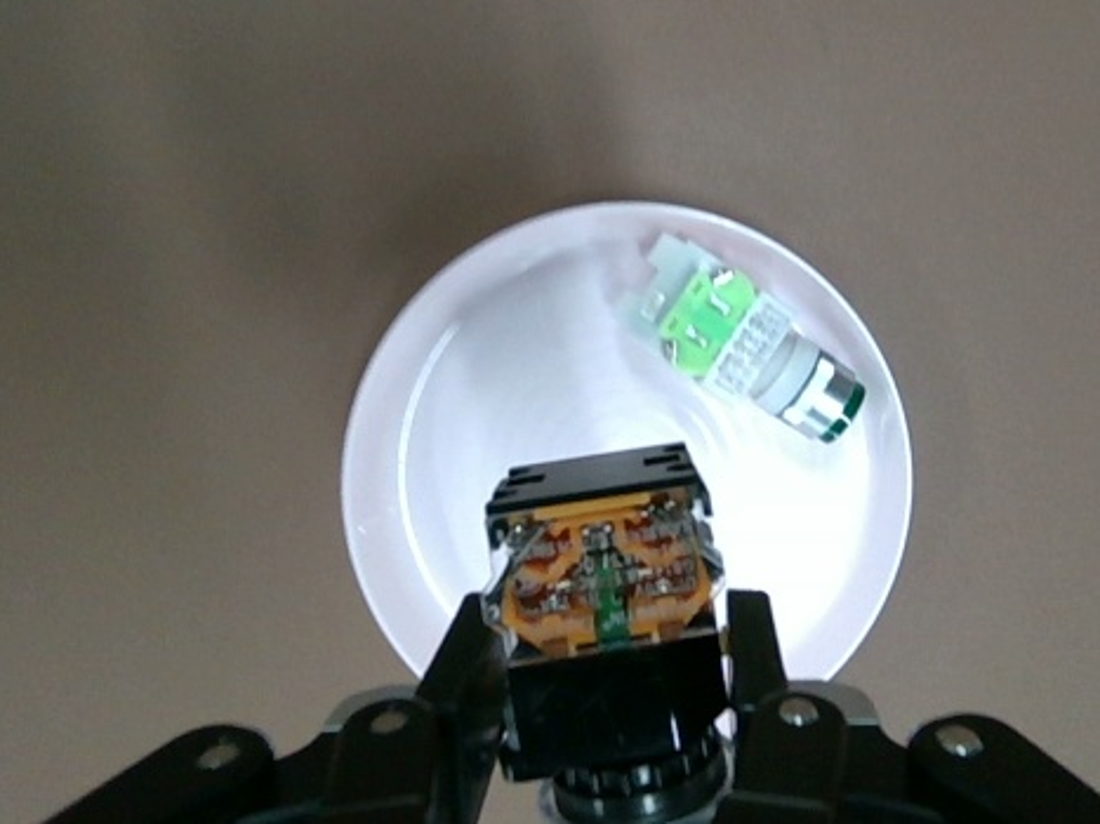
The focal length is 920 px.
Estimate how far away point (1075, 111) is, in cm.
31.8
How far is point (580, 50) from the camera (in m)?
0.306
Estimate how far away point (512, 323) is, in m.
0.304
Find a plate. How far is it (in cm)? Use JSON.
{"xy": [509, 363], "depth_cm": 30.5}
